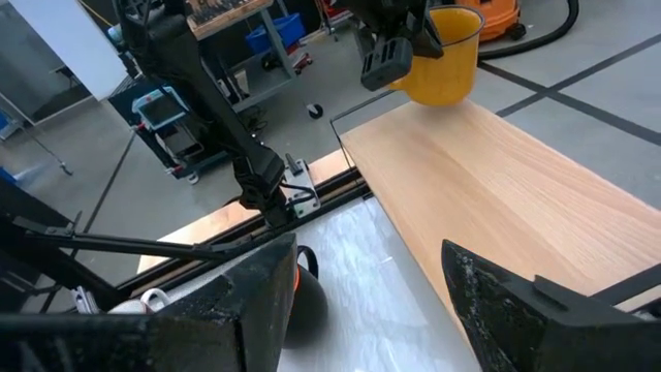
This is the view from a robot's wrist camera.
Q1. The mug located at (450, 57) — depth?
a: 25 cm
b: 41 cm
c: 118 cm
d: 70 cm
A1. b

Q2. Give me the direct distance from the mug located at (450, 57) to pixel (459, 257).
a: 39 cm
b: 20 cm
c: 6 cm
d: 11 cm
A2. a

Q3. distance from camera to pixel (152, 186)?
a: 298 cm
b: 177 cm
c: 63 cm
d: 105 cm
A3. a

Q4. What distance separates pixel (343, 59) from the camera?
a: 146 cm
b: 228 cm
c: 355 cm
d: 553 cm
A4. c

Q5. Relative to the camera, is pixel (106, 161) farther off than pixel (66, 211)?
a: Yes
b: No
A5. a

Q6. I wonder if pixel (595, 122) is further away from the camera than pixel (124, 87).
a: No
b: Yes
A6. a

